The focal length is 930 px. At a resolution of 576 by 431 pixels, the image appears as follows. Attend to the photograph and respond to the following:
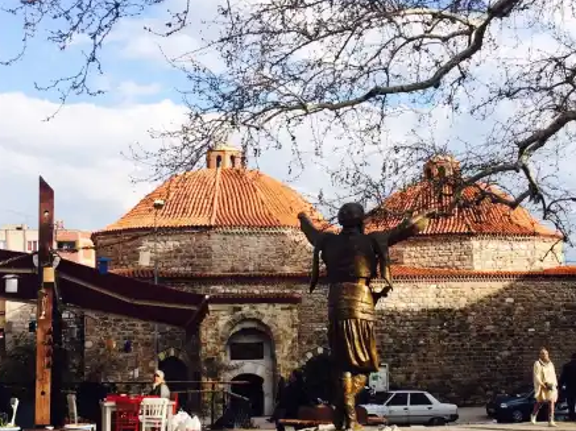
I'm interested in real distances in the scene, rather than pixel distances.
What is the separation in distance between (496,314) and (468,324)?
998 mm

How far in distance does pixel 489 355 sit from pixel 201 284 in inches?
374

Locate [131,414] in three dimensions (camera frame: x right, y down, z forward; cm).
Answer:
(-216, 275, 1283)

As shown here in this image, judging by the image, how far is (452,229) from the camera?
3088 cm

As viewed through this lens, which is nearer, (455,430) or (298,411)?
(298,411)

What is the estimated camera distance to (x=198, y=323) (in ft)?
48.4

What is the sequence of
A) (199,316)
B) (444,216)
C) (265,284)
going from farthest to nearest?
(265,284) → (199,316) → (444,216)

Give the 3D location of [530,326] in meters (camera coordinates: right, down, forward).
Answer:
(7.89, 3.60, 29.70)

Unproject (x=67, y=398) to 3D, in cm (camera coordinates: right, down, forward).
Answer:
(-311, 259, 1319)

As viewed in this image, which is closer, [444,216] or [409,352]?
[444,216]

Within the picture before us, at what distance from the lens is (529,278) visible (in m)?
29.9

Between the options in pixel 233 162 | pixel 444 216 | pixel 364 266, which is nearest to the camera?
pixel 364 266

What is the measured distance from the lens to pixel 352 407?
287 inches

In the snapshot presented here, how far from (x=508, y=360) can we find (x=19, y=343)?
15680 mm

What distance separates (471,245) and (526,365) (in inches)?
176

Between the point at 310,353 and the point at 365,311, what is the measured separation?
21382 millimetres

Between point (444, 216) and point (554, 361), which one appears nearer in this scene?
point (444, 216)

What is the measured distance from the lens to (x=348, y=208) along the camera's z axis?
25.4 ft

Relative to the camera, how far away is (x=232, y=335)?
28.3 metres

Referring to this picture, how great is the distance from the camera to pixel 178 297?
518 inches

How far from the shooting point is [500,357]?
29412 mm

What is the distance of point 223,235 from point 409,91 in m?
20.2

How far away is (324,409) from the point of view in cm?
1240
